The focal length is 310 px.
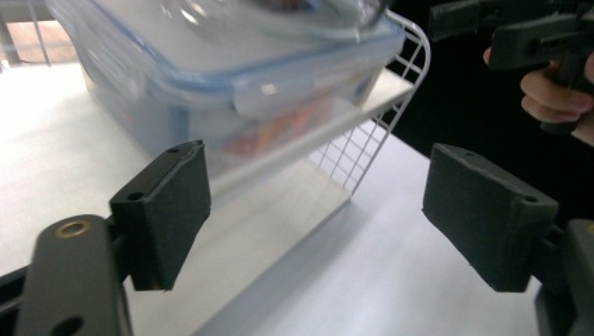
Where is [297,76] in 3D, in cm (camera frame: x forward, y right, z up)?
(14.6, 0.0, 4.4)

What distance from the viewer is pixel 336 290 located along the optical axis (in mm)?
360

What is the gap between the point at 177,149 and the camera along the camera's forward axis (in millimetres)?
97

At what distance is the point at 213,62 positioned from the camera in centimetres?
12.0

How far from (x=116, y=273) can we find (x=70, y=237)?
0.016m

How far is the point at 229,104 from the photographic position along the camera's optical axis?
0.408ft

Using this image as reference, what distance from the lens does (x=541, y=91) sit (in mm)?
263

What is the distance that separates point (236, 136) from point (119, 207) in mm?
83

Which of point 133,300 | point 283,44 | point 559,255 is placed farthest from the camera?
point 133,300

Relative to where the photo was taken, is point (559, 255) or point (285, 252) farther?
point (285, 252)

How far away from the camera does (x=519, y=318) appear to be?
1.311ft

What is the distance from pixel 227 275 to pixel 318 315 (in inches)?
4.31

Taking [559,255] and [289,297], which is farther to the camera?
[289,297]

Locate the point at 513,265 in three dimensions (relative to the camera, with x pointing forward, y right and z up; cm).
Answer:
(8.0, 5.7, -2.6)

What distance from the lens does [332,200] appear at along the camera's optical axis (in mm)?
441

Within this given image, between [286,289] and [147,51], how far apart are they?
11.67 inches

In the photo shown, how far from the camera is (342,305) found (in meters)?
0.348

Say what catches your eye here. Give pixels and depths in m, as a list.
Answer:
- box [231, 91]: 0.120 m
